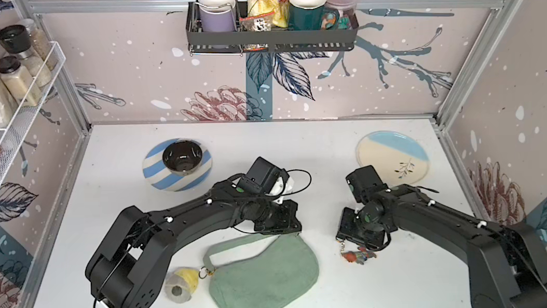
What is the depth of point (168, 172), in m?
1.075
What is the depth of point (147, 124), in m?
1.246
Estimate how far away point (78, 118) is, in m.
1.225
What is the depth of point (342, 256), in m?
0.924
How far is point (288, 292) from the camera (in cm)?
87.0
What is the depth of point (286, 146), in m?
1.180
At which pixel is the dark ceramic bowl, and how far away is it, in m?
(174, 153), 1.074 m
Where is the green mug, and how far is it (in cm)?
(309, 9), 81.2 cm
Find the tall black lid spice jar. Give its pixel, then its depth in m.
(17, 40), 0.794 m
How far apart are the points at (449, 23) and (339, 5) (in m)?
0.396
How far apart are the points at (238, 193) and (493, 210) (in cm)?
78.1
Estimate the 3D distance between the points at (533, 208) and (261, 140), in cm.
71.8
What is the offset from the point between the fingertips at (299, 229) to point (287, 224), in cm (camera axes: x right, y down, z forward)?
-4.1, -3.2, -10.0
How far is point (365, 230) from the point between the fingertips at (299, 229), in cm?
15.8
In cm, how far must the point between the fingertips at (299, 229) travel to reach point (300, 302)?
16.4
